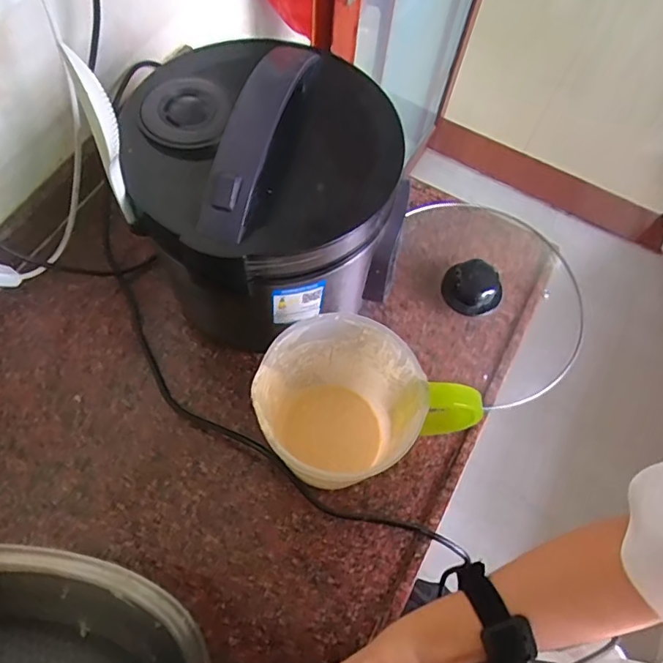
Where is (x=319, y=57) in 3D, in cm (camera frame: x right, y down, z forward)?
(-1.1, -24.0, 45.7)

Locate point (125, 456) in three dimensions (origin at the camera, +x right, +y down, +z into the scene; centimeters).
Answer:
(-20.5, 12.4, 52.0)

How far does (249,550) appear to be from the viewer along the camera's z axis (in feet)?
1.610

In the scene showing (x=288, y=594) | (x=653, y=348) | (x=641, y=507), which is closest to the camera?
(x=641, y=507)

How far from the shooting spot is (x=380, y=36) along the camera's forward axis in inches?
37.47

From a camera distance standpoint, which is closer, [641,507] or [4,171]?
[641,507]

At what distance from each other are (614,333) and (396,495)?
1.383 meters

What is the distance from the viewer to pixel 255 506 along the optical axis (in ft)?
1.668

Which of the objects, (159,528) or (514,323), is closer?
(159,528)

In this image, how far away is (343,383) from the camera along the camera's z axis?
538mm

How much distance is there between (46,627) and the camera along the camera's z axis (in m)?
0.390

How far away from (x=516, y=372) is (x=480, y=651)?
0.968ft

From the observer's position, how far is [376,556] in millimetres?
493

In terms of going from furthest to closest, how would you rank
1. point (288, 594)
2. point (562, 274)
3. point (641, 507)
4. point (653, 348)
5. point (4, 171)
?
1. point (653, 348)
2. point (562, 274)
3. point (4, 171)
4. point (288, 594)
5. point (641, 507)

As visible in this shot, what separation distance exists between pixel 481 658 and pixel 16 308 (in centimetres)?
55.6

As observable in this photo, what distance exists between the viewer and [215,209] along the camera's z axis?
1.202ft

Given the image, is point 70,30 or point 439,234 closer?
point 70,30

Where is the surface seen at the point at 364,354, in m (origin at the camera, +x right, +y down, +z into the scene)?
(0.030, 0.020, 0.463)

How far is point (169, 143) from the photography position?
1.329 feet

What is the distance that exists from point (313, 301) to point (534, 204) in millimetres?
1449

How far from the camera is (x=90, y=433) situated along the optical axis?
52.6cm

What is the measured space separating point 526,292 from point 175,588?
19.10 inches

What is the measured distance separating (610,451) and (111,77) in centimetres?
165.2
